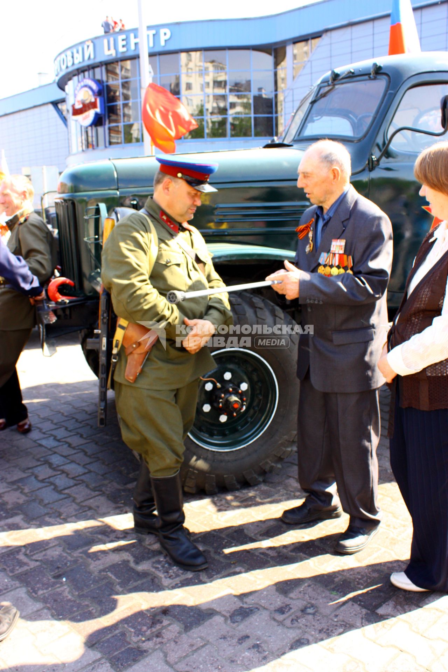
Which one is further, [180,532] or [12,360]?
[12,360]

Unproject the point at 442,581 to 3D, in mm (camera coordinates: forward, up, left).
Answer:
(2414, -1036, -924)

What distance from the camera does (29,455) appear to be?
4.06 metres

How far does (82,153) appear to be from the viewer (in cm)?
2538

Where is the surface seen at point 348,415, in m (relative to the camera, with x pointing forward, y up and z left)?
(2.79, -0.39, -0.61)

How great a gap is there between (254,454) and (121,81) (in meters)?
23.8

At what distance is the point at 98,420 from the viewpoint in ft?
9.75

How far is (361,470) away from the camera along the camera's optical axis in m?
2.82

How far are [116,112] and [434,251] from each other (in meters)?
24.3

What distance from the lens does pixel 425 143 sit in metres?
3.88

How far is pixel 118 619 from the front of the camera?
7.84ft

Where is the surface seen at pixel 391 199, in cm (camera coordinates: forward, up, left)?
(380, 91, -112)

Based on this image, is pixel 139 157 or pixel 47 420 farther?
pixel 47 420

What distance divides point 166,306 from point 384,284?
100 centimetres

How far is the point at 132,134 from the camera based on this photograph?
78.2 feet

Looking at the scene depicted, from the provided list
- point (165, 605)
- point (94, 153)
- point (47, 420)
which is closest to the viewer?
point (165, 605)

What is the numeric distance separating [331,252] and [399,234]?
4.31 feet

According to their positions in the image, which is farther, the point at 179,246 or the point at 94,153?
the point at 94,153

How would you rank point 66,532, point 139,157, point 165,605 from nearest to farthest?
point 165,605, point 66,532, point 139,157

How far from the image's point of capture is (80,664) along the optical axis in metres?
2.15

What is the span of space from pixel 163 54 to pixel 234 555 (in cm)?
2343

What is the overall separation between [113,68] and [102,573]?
25.1 meters

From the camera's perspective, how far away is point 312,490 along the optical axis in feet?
10.2
